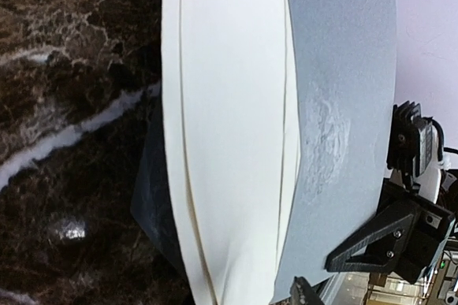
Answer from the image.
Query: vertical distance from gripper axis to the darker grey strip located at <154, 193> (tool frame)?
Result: up by 0.031m
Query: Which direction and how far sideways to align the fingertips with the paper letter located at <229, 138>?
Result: left by 0.010m
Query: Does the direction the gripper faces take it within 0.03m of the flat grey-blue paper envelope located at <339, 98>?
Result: no
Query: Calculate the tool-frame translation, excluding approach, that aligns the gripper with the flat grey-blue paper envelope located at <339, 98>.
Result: right by 0.051m / up by 0.052m
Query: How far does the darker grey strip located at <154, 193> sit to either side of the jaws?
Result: left by 0.037m
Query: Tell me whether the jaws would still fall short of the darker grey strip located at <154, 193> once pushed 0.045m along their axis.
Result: no
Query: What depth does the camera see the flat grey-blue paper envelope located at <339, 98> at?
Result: 0.147m
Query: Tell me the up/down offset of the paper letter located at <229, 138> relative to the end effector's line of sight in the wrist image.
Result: up by 0.045m
